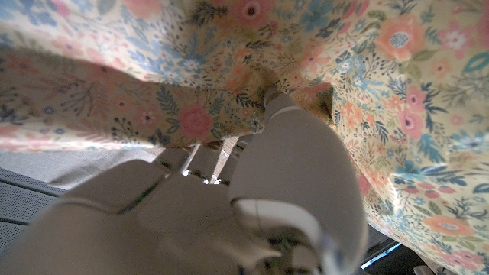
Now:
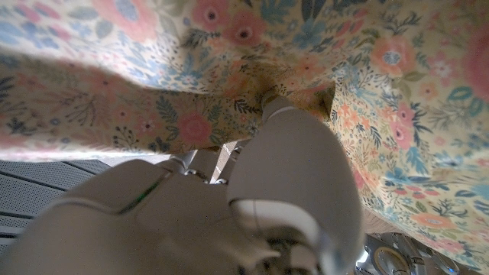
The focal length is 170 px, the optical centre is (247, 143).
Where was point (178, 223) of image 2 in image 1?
on the gripper
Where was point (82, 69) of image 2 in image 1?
moved
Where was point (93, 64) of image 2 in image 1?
moved
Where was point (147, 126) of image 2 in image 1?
moved
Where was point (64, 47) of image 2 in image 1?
moved
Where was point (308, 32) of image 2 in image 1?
moved
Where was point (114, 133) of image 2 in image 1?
moved
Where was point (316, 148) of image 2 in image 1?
moved
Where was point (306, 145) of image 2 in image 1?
moved
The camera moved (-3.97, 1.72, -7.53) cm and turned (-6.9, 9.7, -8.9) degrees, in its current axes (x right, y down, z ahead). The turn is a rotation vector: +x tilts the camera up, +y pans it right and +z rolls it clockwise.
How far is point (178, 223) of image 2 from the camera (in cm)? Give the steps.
In image 1: it moves with the camera, so can't triangulate
Depth ≈ 5.7 cm
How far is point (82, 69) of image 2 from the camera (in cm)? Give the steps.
In image 1: it moved, so can't triangulate
Depth ≈ 8.5 cm
